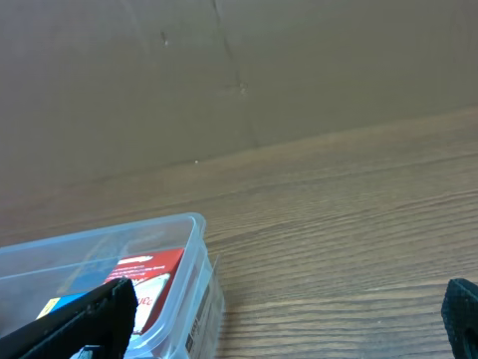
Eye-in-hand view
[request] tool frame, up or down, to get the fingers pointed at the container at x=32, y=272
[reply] Go down.
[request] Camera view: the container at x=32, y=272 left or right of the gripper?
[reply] That's left.
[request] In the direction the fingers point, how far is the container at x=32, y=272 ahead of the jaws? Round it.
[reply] Approximately 18 cm.
